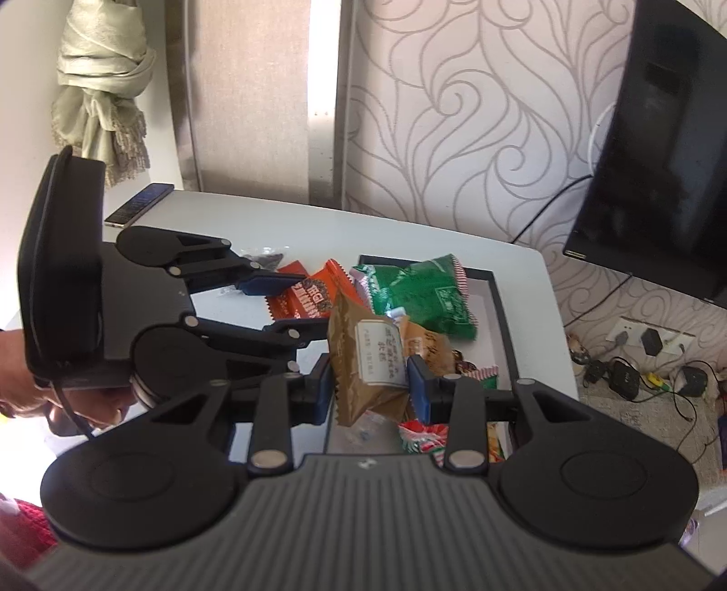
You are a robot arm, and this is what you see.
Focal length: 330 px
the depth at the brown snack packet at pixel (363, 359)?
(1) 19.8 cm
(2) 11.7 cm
(2) 11.7 cm
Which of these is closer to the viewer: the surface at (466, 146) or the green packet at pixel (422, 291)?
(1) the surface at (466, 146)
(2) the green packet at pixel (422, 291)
(2) the green packet at pixel (422, 291)
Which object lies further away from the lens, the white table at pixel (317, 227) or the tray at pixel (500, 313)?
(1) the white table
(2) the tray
(1) the white table
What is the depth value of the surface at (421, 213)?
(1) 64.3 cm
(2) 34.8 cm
(1) 64.3 cm
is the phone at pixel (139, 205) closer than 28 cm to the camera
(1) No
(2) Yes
(1) No
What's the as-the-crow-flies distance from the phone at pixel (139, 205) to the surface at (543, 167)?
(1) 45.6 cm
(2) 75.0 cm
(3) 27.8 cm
(2) 75.0 cm
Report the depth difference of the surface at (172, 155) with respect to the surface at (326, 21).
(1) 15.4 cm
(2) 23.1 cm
(2) 23.1 cm
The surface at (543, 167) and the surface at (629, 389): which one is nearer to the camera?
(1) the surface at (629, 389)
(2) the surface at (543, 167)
(2) the surface at (543, 167)
